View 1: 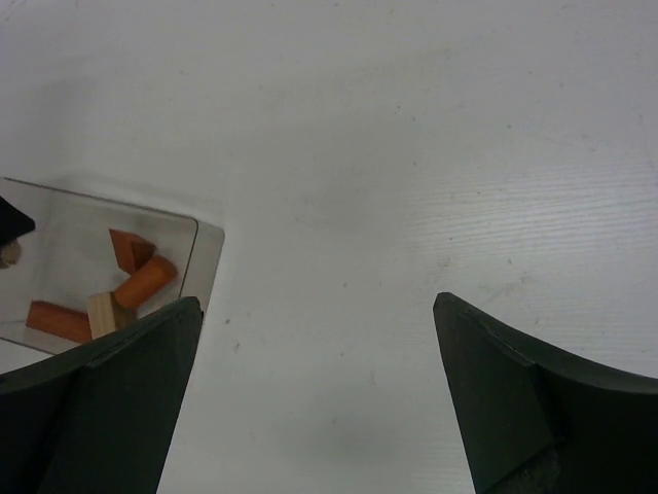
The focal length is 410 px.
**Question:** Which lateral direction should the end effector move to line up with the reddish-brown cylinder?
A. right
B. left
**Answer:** B. left

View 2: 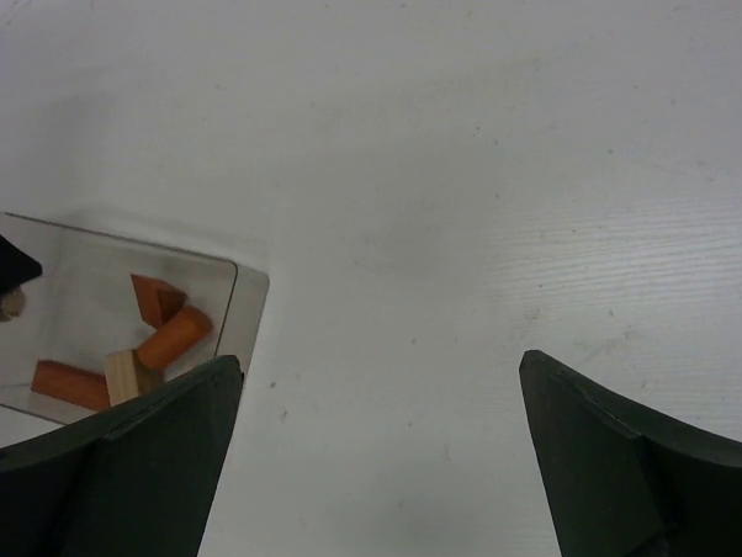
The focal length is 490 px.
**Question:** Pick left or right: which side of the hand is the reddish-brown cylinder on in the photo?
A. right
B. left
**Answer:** B. left

